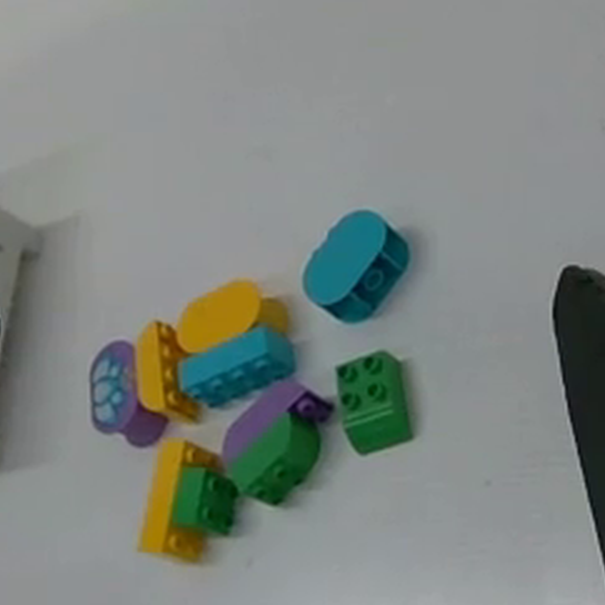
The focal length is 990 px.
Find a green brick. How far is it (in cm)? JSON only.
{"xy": [373, 403], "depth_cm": 52.5}
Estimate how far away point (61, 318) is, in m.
0.722
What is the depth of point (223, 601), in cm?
53.7
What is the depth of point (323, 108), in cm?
68.4
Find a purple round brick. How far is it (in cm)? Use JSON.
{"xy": [283, 398], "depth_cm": 54.3}
